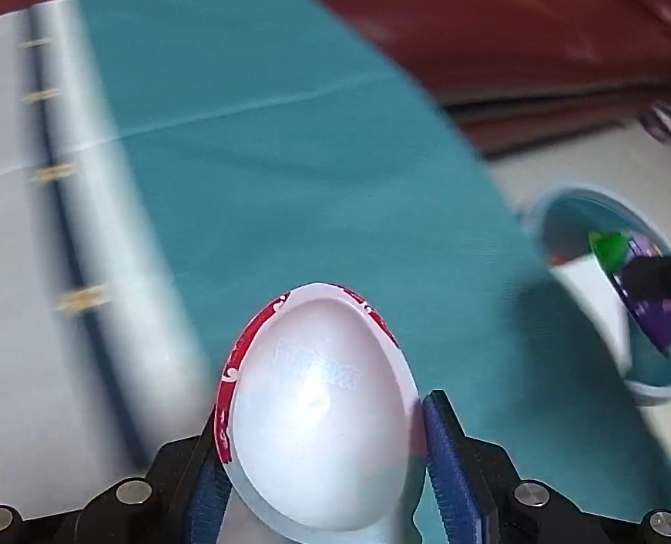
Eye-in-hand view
**Taking 200 millimetres as the threshold, is the teal tablecloth located at (266, 135) beyond it from the camera? (Y/N)**
Y

**Taking 110 millimetres as the threshold, is the spot at pixel (592, 478) beyond it from the camera? (Y/N)**
Y

**Taking 500 millimetres as the threshold, is the spot at pixel (512, 183) beyond it from the camera? (Y/N)**
Y

**Taking 570 millimetres as the threshold, is the spot at pixel (339, 51) beyond it from the camera? (Y/N)**
N

**Taking 560 millimetres as the threshold, is the spot at pixel (411, 124) beyond it from the camera? (Y/N)**
N

**Taking 400 millimetres as the threshold, is the spot at pixel (478, 378) beyond it from the camera? (Y/N)**
N

**Relative to the spot at pixel (551, 468), how far back does the spot at pixel (348, 6) sit? [millimeters]**
374 millimetres

**Can you estimate how far the teal tablecloth located at (266, 135) is from the spot at pixel (512, 183)? [millimeters]**
960 millimetres

